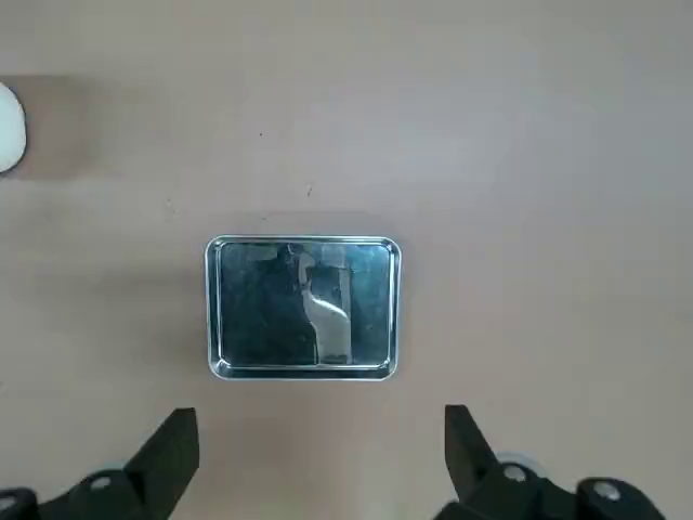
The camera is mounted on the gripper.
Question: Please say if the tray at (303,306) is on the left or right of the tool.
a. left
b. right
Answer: a

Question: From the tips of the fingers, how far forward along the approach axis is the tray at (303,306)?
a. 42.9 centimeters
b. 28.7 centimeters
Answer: a

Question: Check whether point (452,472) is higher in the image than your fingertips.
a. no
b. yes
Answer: a

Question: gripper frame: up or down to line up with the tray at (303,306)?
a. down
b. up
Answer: a

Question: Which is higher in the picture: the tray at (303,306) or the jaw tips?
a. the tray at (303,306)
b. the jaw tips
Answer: a

